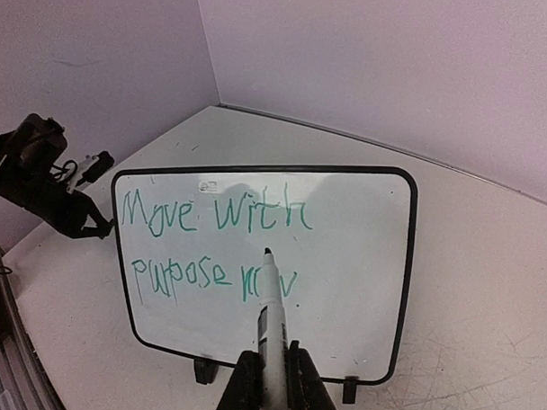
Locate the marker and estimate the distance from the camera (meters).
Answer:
(270, 302), 0.104 meters

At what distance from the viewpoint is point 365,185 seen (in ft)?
0.76

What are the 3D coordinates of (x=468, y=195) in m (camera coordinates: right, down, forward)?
(0.341, -0.017, 0.470)

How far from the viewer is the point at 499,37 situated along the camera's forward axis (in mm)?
362

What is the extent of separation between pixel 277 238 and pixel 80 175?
0.32 meters

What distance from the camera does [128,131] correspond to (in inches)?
28.68

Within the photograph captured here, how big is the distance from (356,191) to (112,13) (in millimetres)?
699

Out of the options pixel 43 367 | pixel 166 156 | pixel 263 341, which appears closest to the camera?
pixel 263 341

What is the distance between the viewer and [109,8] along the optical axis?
54.8 cm

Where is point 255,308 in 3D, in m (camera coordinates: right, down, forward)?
(-0.017, 0.097, 0.279)

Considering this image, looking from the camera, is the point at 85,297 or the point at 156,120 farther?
the point at 156,120

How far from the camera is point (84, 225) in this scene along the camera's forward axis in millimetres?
392

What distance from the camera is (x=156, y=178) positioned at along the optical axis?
278 mm

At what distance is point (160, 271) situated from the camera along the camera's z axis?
11.74 inches

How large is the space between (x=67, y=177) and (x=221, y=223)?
10.53 inches

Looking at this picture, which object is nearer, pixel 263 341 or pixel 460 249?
pixel 263 341

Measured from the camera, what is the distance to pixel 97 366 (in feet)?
1.08

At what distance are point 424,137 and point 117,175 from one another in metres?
0.56
